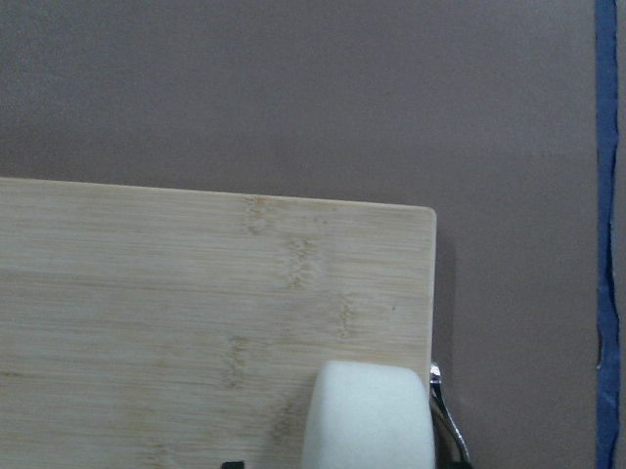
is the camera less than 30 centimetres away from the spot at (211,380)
Yes.
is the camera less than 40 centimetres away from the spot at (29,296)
Yes.
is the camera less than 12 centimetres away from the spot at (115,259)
No.
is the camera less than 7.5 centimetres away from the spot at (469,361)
No.
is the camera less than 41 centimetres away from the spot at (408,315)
Yes.
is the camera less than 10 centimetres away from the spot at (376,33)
No.
